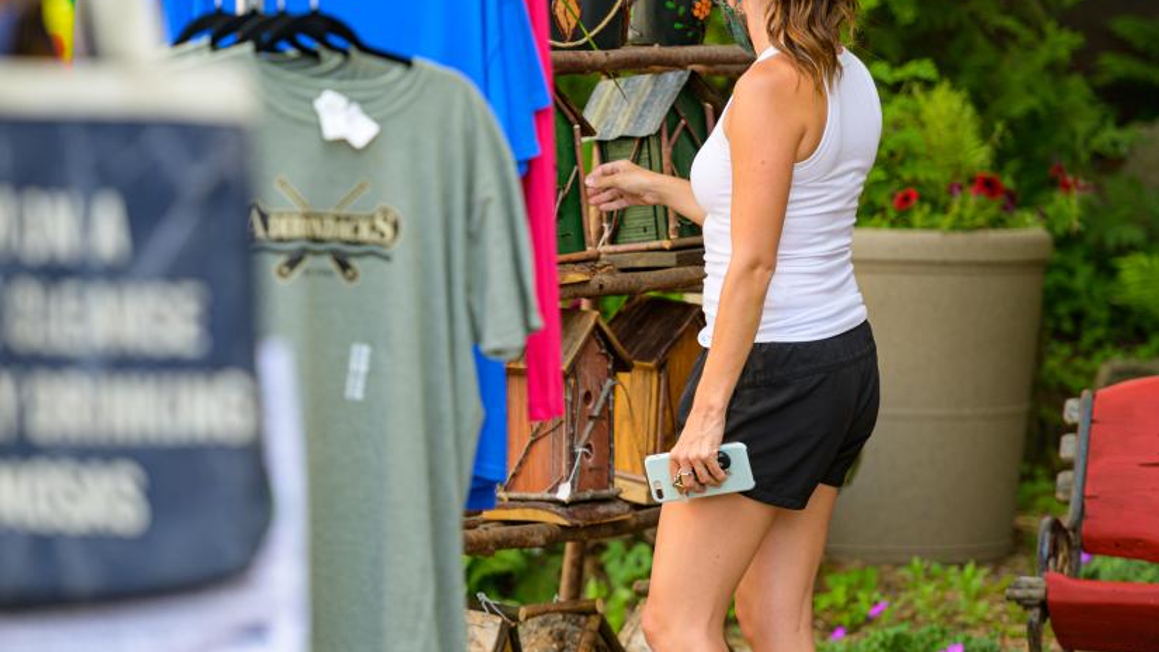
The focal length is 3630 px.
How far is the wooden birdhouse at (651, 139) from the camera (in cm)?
777.7
